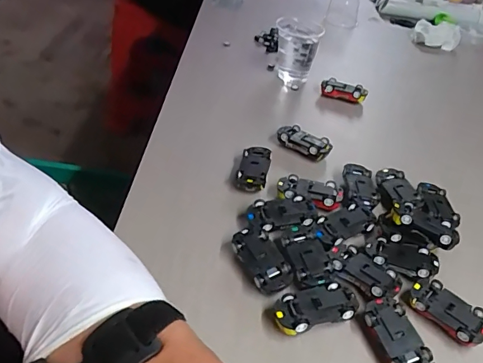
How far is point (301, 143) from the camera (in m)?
0.49
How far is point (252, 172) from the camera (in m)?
0.45
